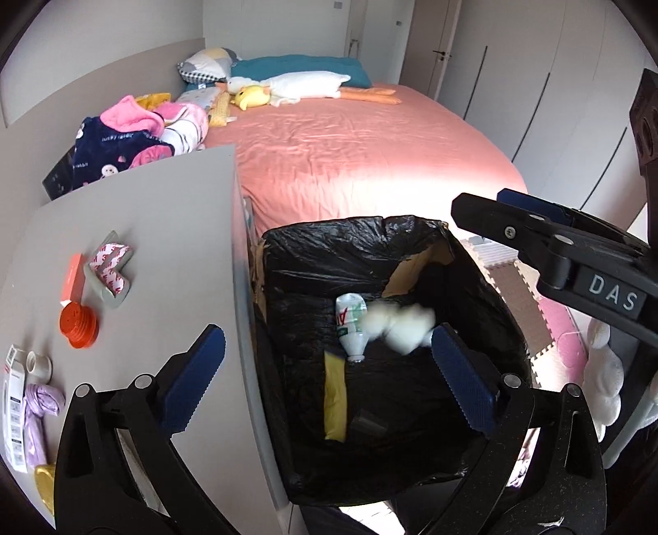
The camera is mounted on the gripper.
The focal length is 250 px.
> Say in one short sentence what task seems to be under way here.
Small items from a grey surface seem to be getting dropped into a lined bin.
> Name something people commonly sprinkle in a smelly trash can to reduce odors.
Baking soda
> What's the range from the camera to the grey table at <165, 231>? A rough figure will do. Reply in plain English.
The estimated depth of the grey table at <165, 231> from the camera is 24 centimeters.
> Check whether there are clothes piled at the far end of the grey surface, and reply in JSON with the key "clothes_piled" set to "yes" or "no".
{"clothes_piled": "yes"}
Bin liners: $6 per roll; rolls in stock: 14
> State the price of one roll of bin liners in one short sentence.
One roll of bin liners costs $6.
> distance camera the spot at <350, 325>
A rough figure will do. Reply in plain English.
The spot at <350, 325> is at a depth of 47 centimeters.
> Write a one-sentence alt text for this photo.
Black grippers hover near a grey surface and a lined bin in a bedroom with a pink bed.
